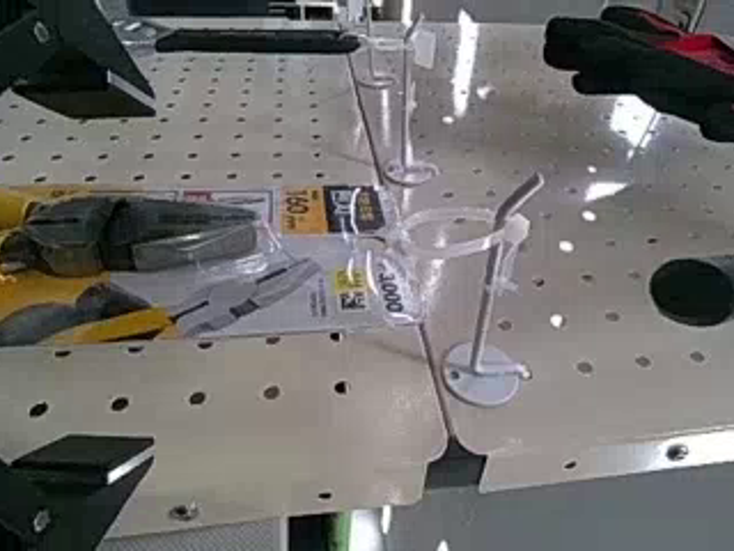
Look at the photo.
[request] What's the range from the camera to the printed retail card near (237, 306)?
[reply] 13 cm
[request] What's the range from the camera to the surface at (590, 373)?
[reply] 22 cm
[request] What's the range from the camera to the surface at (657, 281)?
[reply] 14 cm
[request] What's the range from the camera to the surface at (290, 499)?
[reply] 18 cm
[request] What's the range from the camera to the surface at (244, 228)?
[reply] 14 cm
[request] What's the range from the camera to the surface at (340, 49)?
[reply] 27 cm
